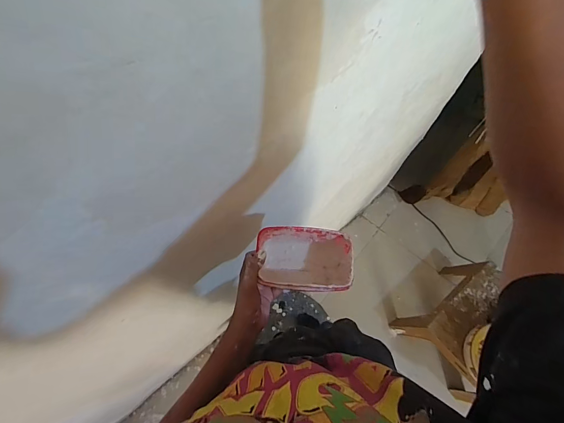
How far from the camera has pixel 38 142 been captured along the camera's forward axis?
0.232 m

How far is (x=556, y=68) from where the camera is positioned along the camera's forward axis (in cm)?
19.4

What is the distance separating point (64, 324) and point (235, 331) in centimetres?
24.6

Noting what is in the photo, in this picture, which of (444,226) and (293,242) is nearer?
(293,242)

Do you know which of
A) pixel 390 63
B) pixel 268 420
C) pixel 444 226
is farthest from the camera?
pixel 444 226

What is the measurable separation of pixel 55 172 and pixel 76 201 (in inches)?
1.74

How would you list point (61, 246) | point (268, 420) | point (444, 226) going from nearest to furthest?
point (268, 420) < point (61, 246) < point (444, 226)

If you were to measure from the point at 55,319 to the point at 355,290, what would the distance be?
175.1 cm

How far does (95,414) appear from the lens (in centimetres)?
76.9

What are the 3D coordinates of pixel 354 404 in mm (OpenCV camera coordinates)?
(65, 173, 296)

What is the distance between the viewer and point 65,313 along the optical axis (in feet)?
1.455

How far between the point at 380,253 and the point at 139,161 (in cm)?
190.1

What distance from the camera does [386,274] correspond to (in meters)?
1.992

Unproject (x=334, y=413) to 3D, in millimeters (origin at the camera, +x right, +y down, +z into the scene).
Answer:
(46, 177, 290)

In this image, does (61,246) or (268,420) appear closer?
(268,420)

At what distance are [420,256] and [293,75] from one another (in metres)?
1.864

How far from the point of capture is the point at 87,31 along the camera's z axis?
0.196 metres

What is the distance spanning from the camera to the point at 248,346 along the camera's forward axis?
51.5 cm

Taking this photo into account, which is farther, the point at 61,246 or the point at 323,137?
the point at 323,137

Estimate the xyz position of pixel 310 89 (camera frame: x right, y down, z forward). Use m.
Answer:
(0.039, -0.167, 0.450)

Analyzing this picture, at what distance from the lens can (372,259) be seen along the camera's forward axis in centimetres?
203.1

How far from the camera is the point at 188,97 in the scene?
0.300 metres

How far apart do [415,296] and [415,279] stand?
101mm
